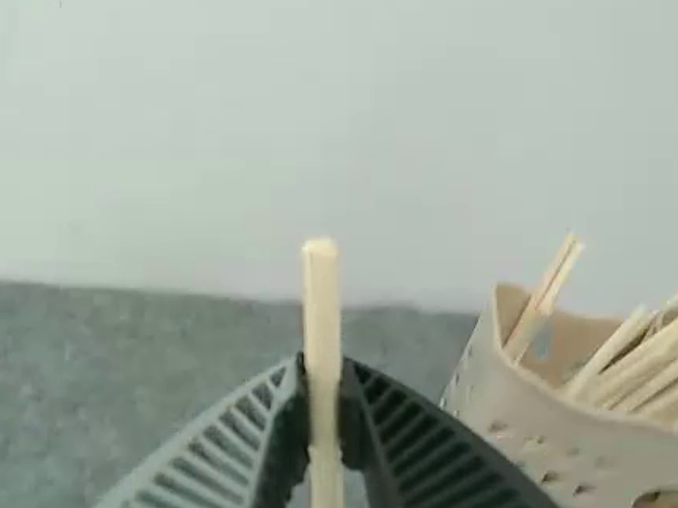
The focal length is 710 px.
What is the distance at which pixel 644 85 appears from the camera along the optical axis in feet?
1.86

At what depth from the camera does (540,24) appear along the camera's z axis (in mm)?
503

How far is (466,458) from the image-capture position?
0.325ft

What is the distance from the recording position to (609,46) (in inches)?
21.01

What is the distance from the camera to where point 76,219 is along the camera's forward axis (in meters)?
0.47

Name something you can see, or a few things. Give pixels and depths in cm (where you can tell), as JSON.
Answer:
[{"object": "wooden chopstick", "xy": [323, 417]}, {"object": "beige basket", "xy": [576, 441], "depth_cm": 29.3}, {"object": "pale wall", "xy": [340, 40], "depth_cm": 46.2}]

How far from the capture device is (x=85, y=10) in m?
0.41

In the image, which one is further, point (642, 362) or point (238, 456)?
point (642, 362)

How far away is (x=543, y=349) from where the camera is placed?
35.7 cm

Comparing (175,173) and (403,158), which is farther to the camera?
(403,158)

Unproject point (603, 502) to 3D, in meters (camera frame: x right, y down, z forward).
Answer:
(0.116, 0.109, 0.308)

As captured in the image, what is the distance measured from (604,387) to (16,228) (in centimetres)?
36.5

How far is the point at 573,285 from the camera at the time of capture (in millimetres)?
675

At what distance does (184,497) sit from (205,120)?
39.5cm

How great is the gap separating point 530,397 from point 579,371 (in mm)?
72

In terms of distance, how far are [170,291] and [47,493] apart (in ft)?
0.64

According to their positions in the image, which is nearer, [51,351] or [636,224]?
[51,351]

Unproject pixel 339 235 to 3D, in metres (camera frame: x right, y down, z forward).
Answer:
(0.000, -0.015, 0.550)
